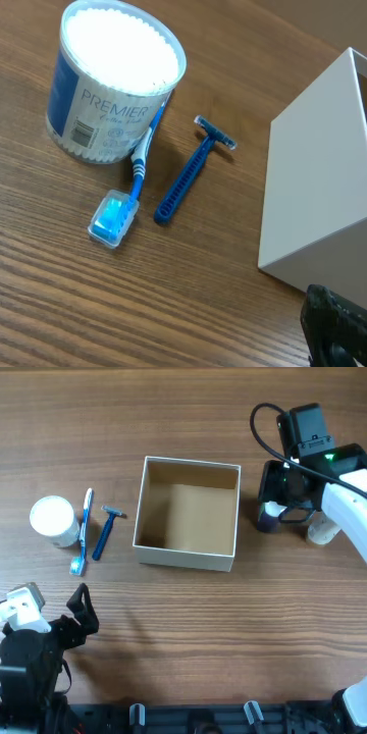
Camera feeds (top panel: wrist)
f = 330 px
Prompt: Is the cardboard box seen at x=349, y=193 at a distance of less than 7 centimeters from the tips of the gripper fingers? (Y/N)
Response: N

